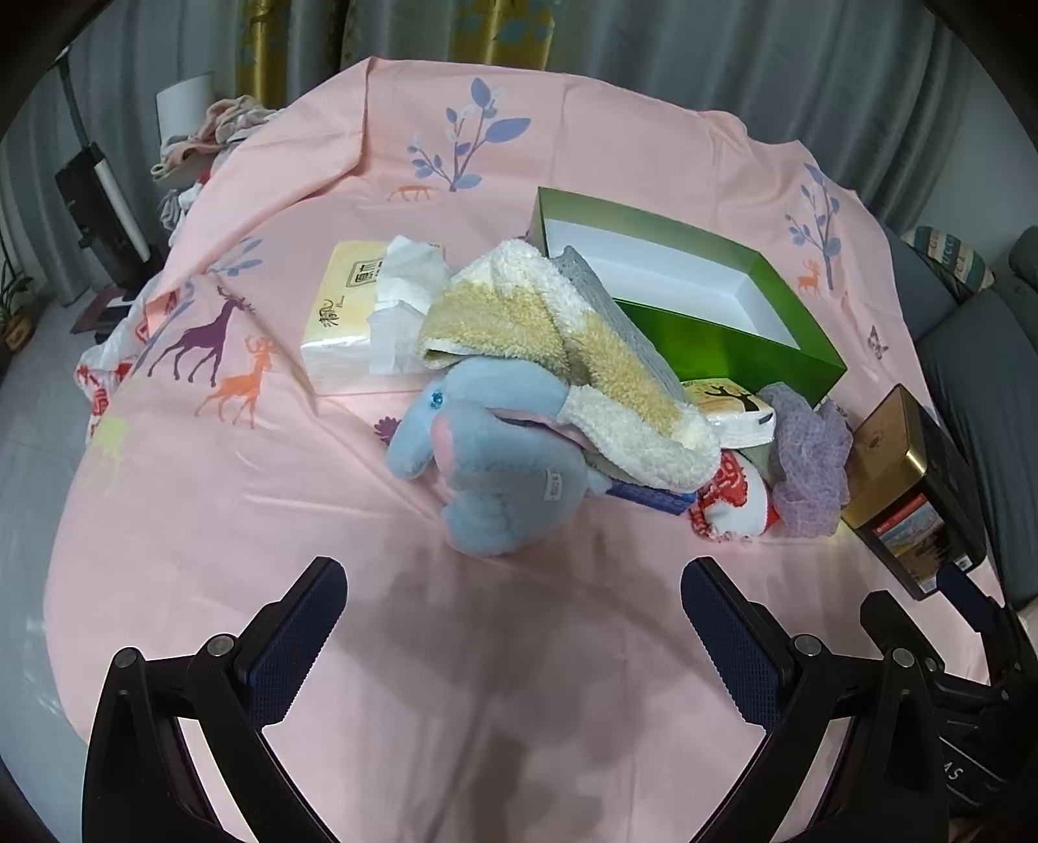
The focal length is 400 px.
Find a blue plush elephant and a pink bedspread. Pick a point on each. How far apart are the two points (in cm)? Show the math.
Blue plush elephant: pixel (520, 478), depth ≈ 14.7 cm
Pink bedspread: pixel (542, 692), depth ≈ 16.0 cm
Offset across the image ≈ 10.3 cm
Depth offset = 16.0 − 14.7 = 1.3 cm
Straight-line distance = √(offset across the image² + depth offset²) = √(10.3² + 1.3²) = 10.4 cm
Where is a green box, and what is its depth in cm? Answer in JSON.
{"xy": [715, 308], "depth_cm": 38.4}
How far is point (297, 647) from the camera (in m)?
0.07
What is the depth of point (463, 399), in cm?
15.5
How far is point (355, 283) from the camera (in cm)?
22.7
